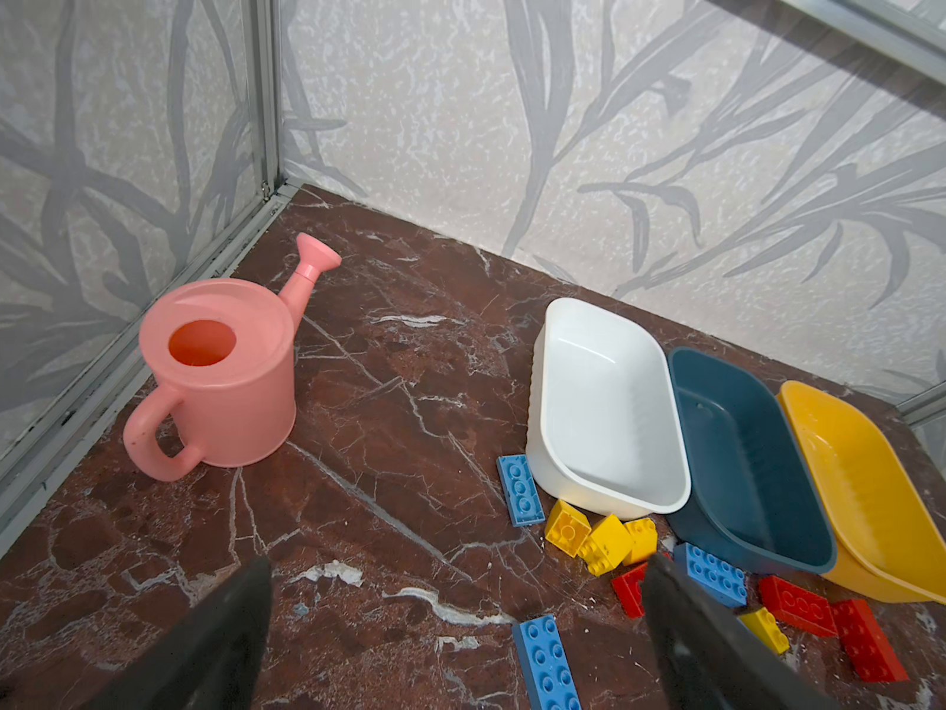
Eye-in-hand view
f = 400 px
Tell me the width of the yellow block at (606, 548) in the real world. Use centimeters.
Answer: 4.8
Give me the direct distance from the small yellow brick at (566, 528) to the yellow block at (606, 548). Use centimeters.
Answer: 3.7
The small yellow brick at (566, 528) or the blue brick at (547, 674), which one's closer?
Answer: blue brick
